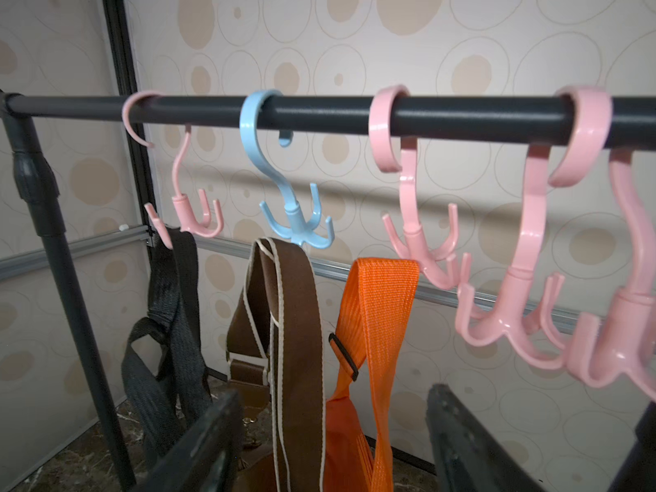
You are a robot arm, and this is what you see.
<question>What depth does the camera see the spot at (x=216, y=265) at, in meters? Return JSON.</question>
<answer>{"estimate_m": 0.78}</answer>
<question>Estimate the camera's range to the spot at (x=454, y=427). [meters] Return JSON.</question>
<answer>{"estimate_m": 0.07}</answer>
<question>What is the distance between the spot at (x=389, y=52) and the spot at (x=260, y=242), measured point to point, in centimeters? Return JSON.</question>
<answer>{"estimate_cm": 43}</answer>
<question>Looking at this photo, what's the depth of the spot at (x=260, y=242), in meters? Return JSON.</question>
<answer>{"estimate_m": 0.20}</answer>
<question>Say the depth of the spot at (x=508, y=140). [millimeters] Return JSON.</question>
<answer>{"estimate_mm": 123}</answer>
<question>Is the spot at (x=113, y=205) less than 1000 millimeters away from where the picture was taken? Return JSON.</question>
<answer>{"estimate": true}</answer>
